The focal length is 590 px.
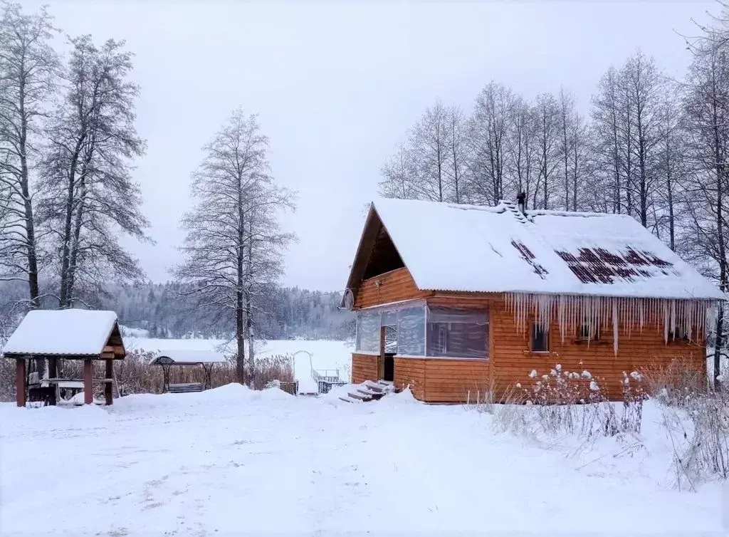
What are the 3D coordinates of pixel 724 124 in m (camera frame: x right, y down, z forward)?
(5.31, -2.13, 8.70)

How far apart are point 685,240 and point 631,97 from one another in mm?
8308

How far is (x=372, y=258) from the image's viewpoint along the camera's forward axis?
20.8 meters

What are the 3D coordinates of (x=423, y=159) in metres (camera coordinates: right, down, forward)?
(2.97, -5.42, 29.45)

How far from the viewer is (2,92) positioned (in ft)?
61.8

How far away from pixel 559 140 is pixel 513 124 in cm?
252

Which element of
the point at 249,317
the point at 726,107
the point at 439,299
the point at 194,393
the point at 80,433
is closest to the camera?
the point at 726,107

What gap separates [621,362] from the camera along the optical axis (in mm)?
17031

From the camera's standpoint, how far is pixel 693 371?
16078 millimetres

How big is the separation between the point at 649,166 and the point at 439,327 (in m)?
15.1

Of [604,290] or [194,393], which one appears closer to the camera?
[604,290]

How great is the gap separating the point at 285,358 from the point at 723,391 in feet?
66.6

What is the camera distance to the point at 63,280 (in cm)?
1939

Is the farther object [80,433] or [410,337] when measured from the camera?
[410,337]

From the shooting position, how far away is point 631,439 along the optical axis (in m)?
8.09

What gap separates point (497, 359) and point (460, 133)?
16.3 metres

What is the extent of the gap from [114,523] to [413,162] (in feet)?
85.2

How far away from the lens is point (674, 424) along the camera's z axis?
31.1ft

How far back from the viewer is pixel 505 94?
30141 millimetres

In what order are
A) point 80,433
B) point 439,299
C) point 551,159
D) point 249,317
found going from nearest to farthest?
1. point 80,433
2. point 439,299
3. point 249,317
4. point 551,159

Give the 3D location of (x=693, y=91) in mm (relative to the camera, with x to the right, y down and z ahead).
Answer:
(7981, -4288, 14297)

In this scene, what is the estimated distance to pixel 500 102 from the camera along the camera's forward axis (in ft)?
98.0

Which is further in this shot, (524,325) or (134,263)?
(134,263)
